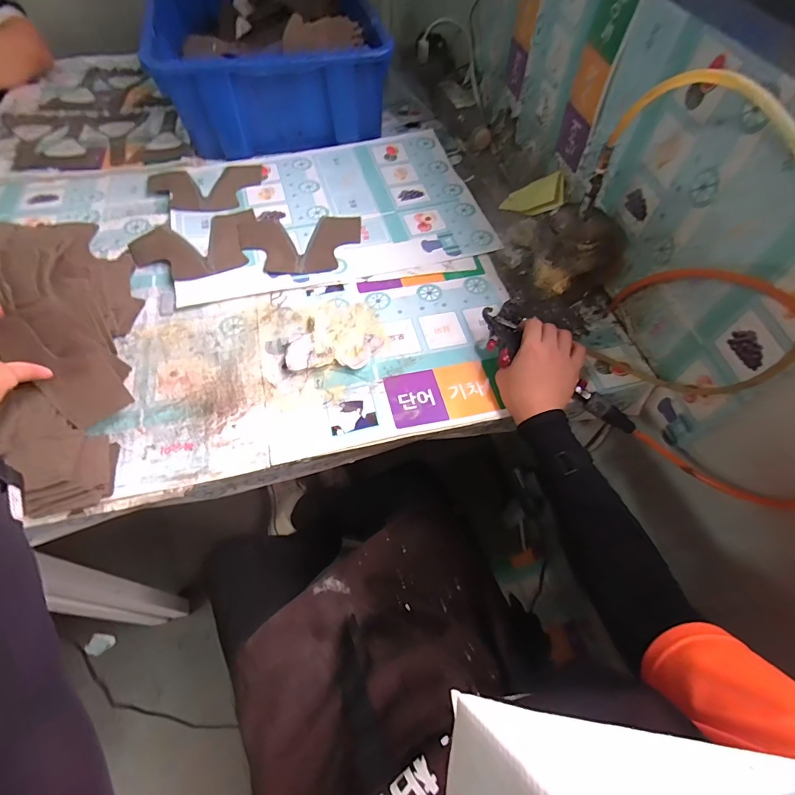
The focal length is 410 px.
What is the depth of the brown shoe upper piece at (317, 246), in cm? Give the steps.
Edges: (239, 244), (360, 241)
Physical size ≈ 19.9 cm
Size in pixels = √((360 − 239)² + (244 − 241)²) = 121 px
Distance = focal length × physical size / size in pixels = 410 × 19.9 / 121 = 67.4 cm
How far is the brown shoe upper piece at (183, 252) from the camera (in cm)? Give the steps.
Edges: (128, 252), (238, 233)
Physical size ≈ 18.1 cm
Size in pixels = √((238 − 128)² + (252 − 233)²) = 112 px
Distance = focal length × physical size / size in pixels = 410 × 18.1 / 112 = 66.3 cm
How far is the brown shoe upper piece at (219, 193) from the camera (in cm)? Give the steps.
Edges: (147, 189), (264, 178)
Physical size ≈ 21.2 cm
Size in pixels = √((264 − 147)² + (189 − 178)²) = 118 px
Distance = focal length × physical size / size in pixels = 410 × 21.2 / 118 = 73.7 cm
